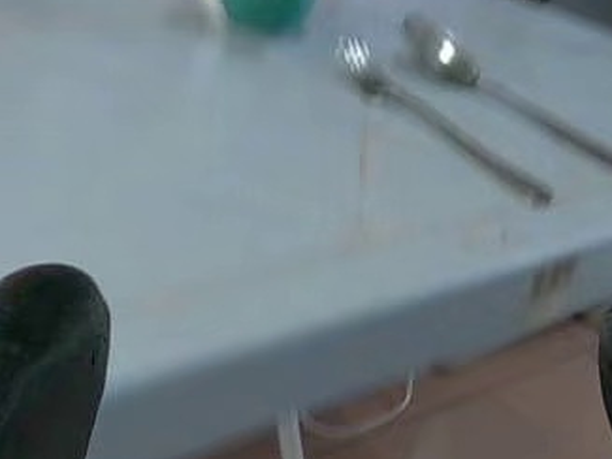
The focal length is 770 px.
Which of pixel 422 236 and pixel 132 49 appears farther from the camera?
pixel 132 49

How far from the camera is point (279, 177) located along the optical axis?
331mm

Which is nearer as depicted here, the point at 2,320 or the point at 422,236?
the point at 2,320

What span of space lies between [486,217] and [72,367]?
0.267 metres

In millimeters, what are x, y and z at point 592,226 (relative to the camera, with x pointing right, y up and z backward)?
(126, 1, -336)

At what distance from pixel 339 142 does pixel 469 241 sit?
3.63 inches

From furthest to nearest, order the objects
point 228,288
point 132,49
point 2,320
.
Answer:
point 132,49 → point 228,288 → point 2,320

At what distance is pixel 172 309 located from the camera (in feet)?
0.788

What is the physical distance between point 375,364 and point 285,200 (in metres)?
0.085

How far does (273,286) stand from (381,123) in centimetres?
16.4

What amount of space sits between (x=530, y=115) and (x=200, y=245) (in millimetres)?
247

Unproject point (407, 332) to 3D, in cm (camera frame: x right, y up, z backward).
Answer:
(3.6, -3.6, -26.7)

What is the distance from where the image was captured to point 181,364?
22.0 centimetres

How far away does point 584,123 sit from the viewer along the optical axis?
448 mm

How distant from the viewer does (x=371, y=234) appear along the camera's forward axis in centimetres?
30.1

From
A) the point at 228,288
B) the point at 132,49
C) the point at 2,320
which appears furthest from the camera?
the point at 132,49

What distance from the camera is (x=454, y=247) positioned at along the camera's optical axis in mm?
302

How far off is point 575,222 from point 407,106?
12.4cm

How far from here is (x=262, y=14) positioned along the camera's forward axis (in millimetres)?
453

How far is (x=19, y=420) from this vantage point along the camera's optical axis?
6.8cm

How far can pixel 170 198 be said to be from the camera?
30.0 cm

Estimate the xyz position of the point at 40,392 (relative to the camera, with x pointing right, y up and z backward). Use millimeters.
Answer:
(-26, -16, -74)

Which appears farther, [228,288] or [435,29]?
[435,29]
